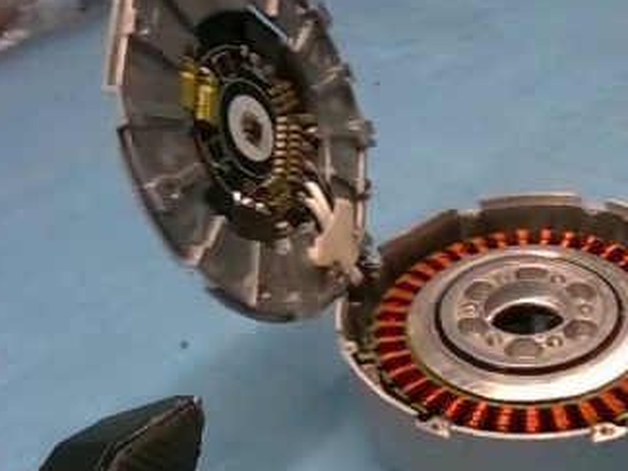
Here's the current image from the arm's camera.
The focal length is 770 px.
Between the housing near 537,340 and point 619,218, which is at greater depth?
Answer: Point 619,218
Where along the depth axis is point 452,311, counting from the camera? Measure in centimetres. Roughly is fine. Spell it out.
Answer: Nineteen centimetres
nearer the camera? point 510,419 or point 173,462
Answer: Point 173,462
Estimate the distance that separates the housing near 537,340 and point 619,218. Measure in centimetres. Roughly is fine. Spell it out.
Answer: Five centimetres
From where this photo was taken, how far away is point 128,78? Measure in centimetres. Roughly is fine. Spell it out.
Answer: Fifteen centimetres
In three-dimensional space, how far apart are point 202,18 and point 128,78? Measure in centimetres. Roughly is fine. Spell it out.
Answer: Three centimetres
